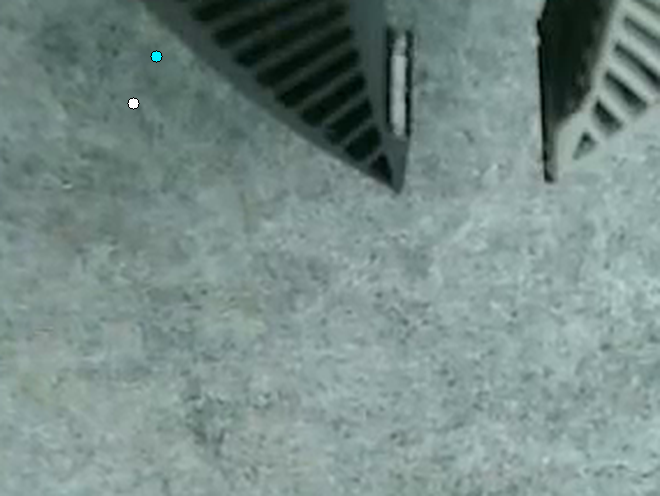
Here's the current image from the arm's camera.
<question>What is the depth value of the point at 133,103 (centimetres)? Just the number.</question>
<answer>20.5</answer>
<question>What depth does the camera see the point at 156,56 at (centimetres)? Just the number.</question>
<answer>20.1</answer>
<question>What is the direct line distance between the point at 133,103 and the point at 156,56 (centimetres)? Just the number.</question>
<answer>1.1</answer>
